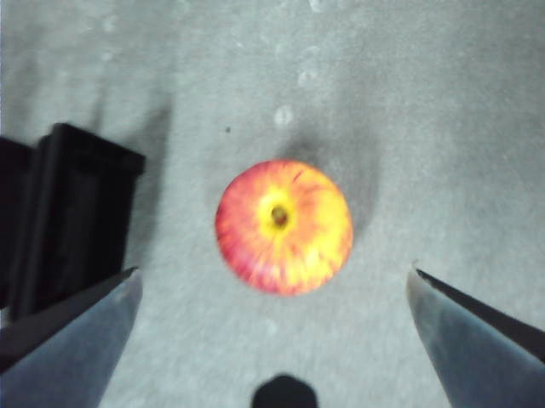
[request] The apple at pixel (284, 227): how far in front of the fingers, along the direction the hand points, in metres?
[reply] 0.046 m
